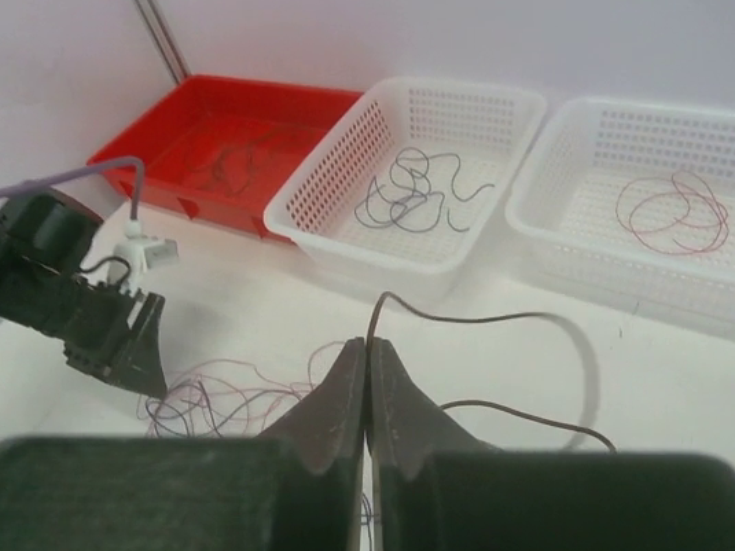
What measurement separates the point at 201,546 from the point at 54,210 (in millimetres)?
489

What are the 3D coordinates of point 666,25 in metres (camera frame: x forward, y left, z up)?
(0.606, -0.341, 0.285)

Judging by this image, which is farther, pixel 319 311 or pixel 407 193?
pixel 407 193

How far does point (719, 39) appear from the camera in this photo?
23.30 inches

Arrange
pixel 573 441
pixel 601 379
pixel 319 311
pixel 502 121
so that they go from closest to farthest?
1. pixel 573 441
2. pixel 601 379
3. pixel 319 311
4. pixel 502 121

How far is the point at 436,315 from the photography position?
65.0cm

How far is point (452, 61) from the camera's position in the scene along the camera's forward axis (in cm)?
76.8

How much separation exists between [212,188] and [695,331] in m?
0.736

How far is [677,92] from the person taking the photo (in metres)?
0.653

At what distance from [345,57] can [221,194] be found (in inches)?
11.80

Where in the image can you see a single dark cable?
[466, 320]

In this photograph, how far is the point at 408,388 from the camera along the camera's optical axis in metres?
0.103

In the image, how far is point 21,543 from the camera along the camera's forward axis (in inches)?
1.12

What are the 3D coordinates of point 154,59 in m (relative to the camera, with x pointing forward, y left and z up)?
(1.005, 0.402, 0.407)

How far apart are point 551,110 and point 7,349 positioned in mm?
837

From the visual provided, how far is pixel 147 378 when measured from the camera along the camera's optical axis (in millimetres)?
558

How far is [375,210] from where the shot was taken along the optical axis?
2.567 ft

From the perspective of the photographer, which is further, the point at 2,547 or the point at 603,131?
the point at 603,131
